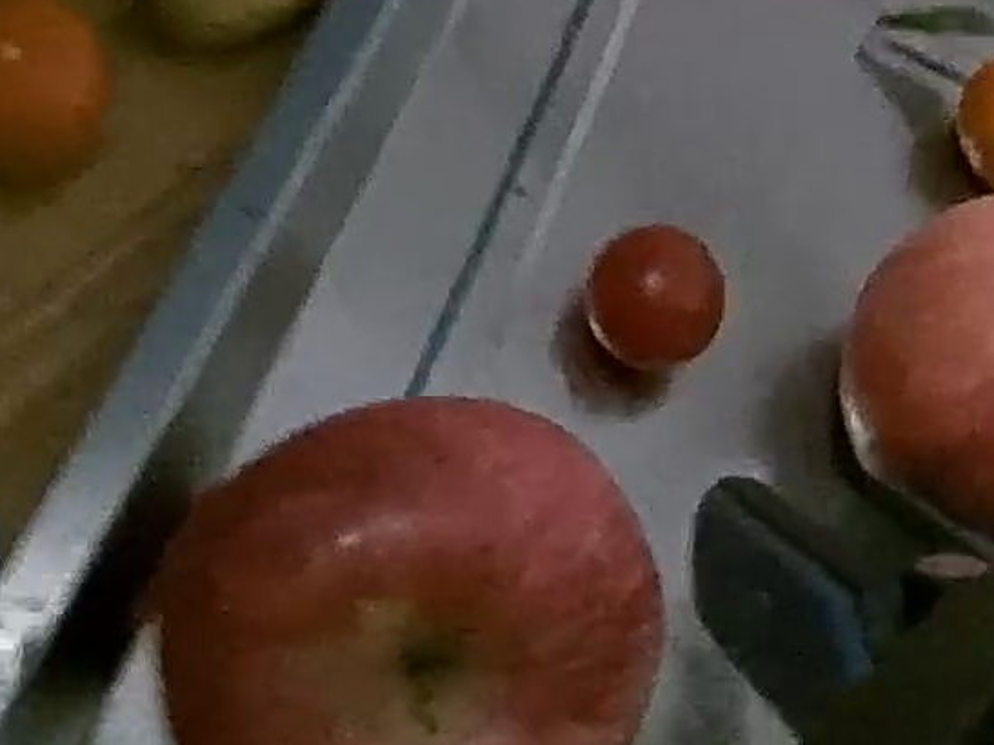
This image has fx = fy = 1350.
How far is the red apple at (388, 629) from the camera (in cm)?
17.6
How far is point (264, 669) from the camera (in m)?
0.159
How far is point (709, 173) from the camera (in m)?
0.264
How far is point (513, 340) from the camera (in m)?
0.240
